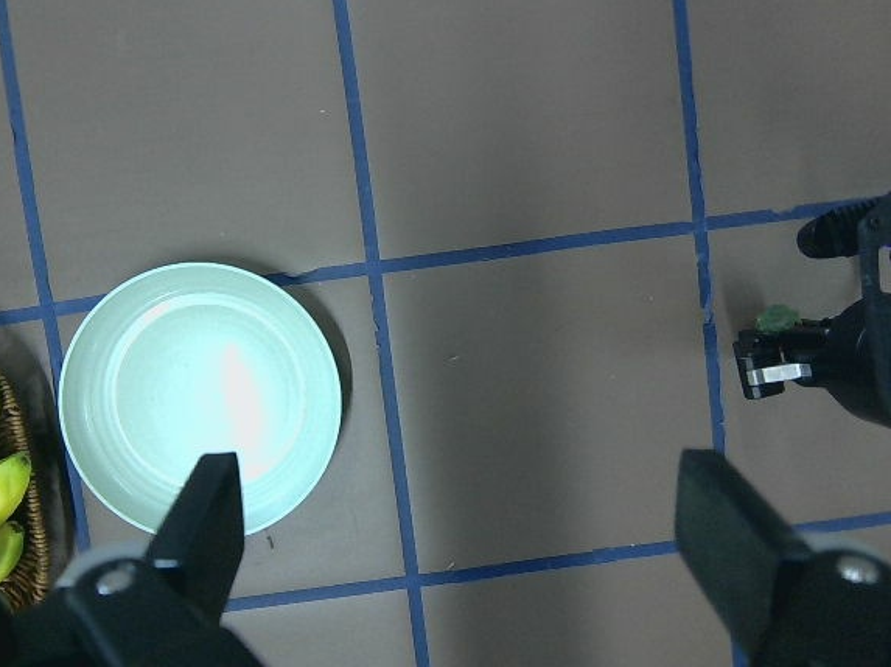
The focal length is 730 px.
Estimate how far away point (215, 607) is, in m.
0.12
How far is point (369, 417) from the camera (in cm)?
53.1
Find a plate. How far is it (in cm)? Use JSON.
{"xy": [198, 359], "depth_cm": 52.0}
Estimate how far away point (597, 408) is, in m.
0.53
